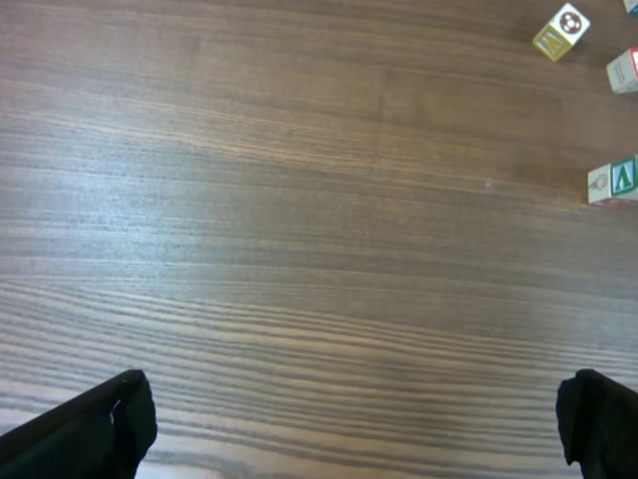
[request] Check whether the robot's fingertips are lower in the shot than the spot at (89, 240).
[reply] Yep.
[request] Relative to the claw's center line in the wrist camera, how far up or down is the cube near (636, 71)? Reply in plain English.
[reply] 3.9 cm up in the tool frame.
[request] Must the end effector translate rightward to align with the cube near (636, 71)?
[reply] yep
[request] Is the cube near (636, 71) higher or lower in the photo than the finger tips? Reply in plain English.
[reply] The cube near (636, 71) is higher in the photo.
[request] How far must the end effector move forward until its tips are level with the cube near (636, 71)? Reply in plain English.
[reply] The cube near (636, 71) is 34.7 cm ahead.
